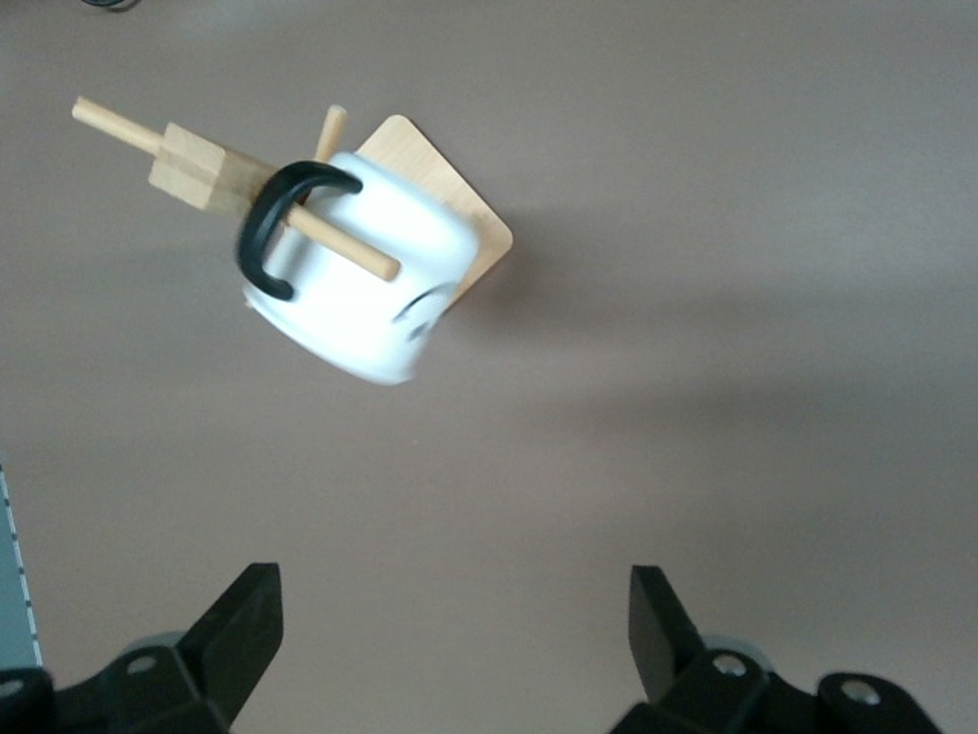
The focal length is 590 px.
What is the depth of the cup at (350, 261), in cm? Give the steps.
Physical span ≈ 10.5 cm
Edges: (251, 210), (444, 310)
Span in the image = sqrt((444 - 251)^2 + (310 - 210)^2) = 217 px
Distance from the camera = focal length * physical span / span in the image = 590 * 10.5 / 217 = 28.5 cm
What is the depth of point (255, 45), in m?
0.546
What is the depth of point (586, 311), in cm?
55.2
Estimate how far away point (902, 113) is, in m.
0.506
